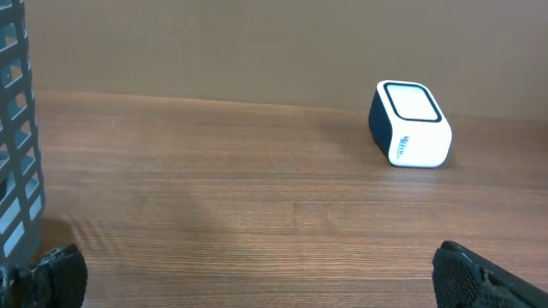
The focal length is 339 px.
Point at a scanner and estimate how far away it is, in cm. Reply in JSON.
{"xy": [409, 124], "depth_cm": 46.3}
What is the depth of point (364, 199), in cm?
41.0
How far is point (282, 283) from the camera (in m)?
0.296
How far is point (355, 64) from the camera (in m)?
0.603
